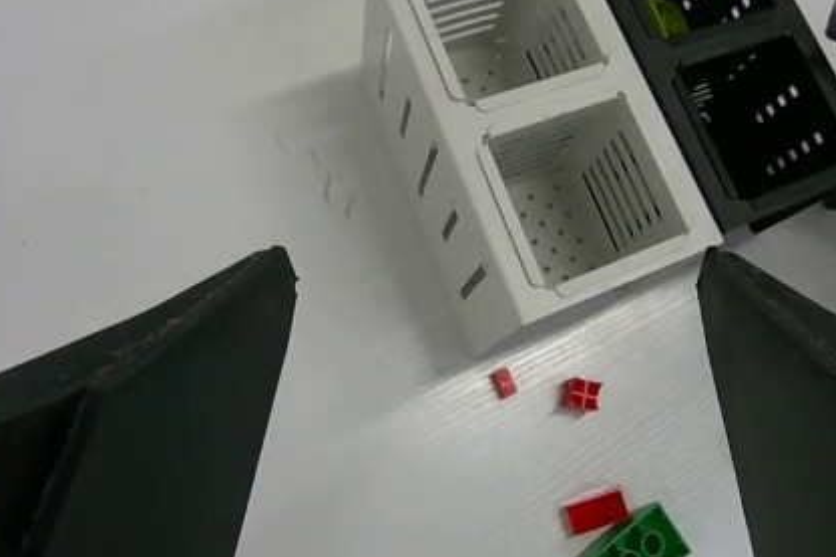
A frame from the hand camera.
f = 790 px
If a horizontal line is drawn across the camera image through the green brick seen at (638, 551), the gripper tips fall above it.
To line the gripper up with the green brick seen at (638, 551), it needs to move 0.066 meters right.
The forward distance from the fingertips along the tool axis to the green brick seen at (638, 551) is 0.033 meters.
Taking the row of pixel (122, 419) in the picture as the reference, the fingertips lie above it.
